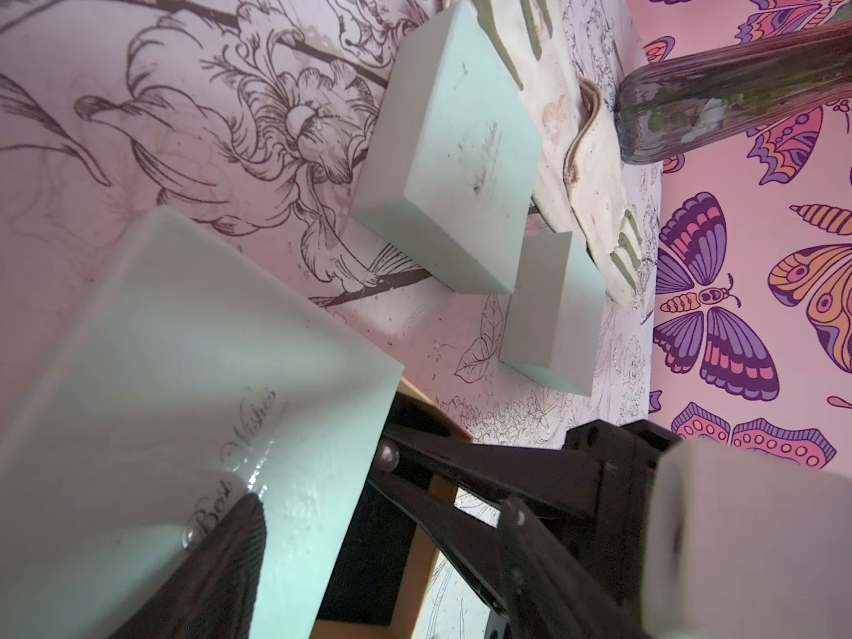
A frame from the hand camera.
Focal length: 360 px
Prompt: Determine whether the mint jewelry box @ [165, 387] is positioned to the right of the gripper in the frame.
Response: no

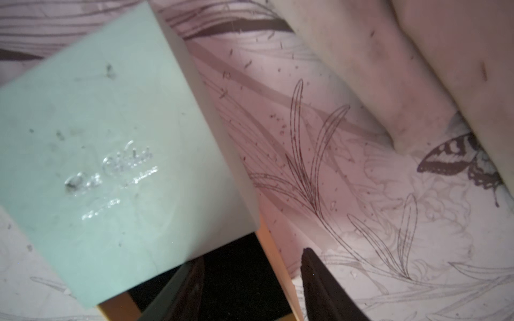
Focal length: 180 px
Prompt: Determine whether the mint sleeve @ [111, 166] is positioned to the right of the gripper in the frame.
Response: no

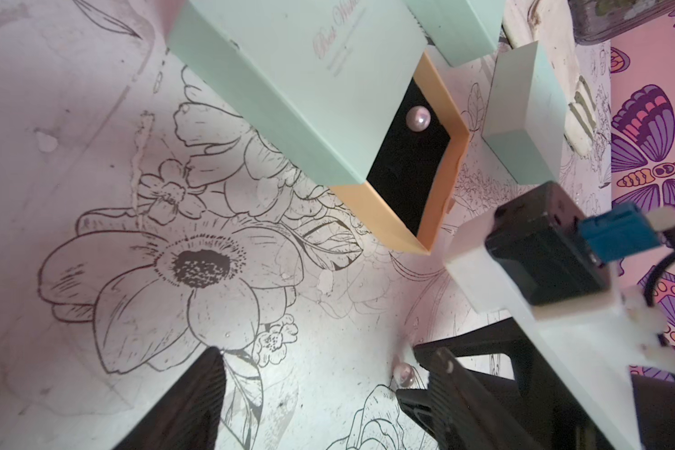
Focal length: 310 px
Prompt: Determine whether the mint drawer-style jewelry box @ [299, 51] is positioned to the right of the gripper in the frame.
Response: no

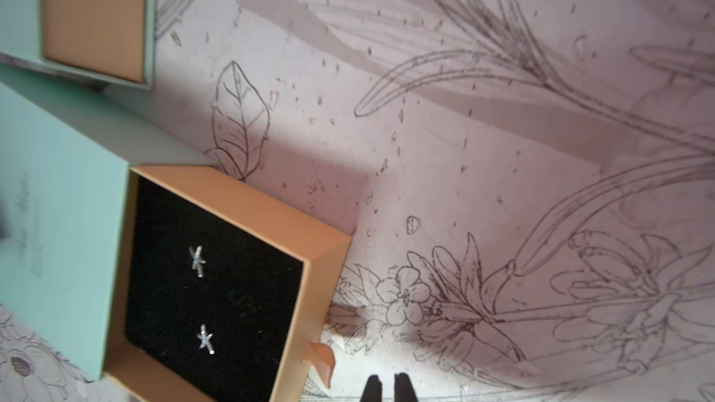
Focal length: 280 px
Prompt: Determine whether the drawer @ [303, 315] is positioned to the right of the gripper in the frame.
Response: no

